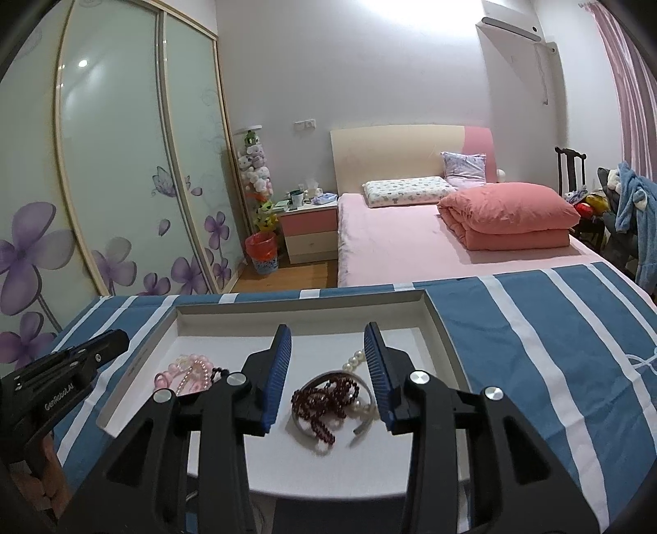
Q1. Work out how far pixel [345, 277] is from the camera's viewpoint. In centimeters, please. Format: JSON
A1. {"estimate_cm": 99.4}

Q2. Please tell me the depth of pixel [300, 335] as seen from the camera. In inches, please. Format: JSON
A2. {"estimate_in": 11.0}

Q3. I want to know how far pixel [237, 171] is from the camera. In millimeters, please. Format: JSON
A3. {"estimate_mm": 2032}

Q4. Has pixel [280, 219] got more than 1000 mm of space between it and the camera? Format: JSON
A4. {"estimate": true}

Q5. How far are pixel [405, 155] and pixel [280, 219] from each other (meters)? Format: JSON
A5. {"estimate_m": 1.163}

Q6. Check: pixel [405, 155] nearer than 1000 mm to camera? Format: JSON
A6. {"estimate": false}

